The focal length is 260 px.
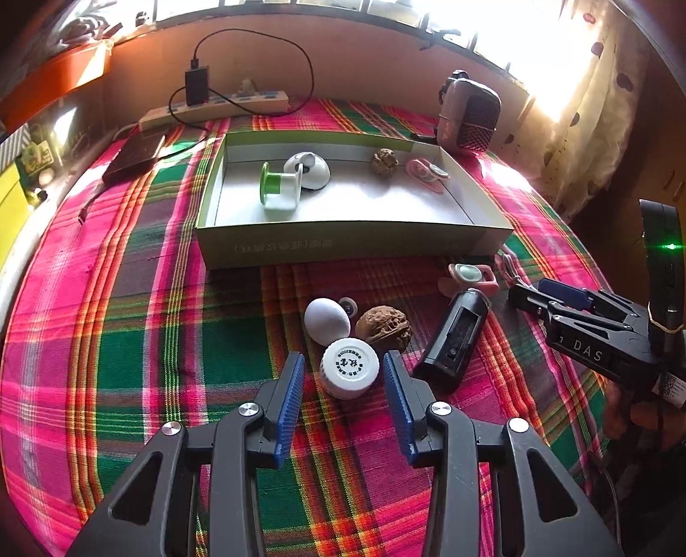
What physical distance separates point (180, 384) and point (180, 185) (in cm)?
18.8

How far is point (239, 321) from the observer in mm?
139

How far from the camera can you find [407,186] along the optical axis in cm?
25.3

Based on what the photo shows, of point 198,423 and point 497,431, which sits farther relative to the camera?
point 198,423

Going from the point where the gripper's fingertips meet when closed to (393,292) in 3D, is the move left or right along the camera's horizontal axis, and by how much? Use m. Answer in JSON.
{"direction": "right", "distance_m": 0.033}

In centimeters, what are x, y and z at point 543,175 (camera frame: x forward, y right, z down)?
(56.8, 60.0, -34.8)

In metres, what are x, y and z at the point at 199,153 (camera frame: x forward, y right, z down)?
(0.241, -0.166, -0.159)

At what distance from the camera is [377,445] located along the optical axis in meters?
0.112

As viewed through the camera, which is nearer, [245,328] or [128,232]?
[245,328]

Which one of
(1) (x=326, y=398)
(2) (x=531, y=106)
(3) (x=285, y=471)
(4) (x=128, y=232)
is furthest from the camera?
(2) (x=531, y=106)

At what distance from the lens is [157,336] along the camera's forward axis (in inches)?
4.81

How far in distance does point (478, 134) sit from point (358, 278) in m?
0.354

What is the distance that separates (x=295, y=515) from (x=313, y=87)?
24.25 inches

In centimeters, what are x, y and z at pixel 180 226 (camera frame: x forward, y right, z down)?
(16.9, -12.4, -4.9)

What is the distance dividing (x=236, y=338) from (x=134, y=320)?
0.071m

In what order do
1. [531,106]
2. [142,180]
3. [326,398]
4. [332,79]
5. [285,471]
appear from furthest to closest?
[531,106], [332,79], [142,180], [326,398], [285,471]

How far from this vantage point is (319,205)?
0.676 ft

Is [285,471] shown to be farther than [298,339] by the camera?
No

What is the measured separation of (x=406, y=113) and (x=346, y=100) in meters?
0.139

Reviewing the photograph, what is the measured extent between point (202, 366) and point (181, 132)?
14.00 inches

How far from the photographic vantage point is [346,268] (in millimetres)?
174

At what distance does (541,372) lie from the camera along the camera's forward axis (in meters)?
0.151

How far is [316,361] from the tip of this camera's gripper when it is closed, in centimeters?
1.4

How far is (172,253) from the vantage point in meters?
0.156

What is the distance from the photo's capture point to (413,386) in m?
0.089

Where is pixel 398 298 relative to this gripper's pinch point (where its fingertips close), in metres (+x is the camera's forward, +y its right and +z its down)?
(0.037, 0.036, -0.030)

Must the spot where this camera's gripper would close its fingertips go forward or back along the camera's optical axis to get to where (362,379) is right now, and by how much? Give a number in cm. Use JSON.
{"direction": "back", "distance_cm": 1.8}
